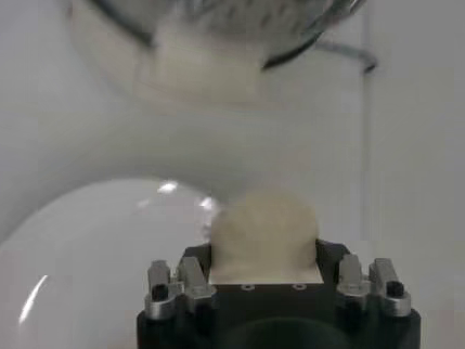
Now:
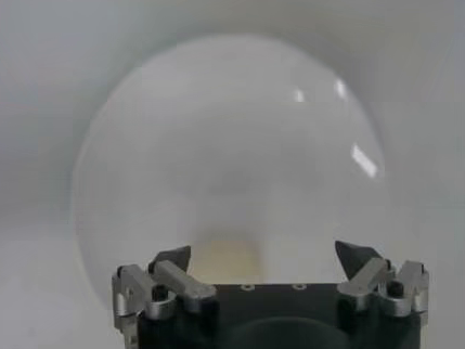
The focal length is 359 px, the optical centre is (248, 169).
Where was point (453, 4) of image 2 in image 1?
[330, 132]
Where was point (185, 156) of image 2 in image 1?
[79, 284]
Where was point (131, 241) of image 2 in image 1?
out of view
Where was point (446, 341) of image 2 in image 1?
out of view
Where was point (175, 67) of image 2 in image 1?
[69, 210]
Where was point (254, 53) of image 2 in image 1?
[143, 192]
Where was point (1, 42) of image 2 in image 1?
out of view
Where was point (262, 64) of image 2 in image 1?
[152, 200]
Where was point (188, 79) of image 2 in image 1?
[82, 218]
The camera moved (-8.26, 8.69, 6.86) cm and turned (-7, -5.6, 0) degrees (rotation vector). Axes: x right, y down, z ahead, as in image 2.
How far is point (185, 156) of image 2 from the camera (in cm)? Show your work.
Same point in image 1: (79, 284)
Lens distortion: small
With the camera's turn undone = (79, 284) rotated by (7, 5.6, 0) degrees = (124, 234)
Shift in y = 234 - 156 = 78 px
Pixels from centre = 234 - 169 = 65 px
Depth = (focal length * move down - pixels from centre * move ahead) / shift = (359 * 8.69 - 65 * 6.86) / 78 = (3119.71 - 445.9) / 78 = 2673.81 / 78 = 34.3 cm
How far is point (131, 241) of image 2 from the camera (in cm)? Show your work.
Same point in image 1: out of view, so can't triangulate
Depth: about 32.5 cm
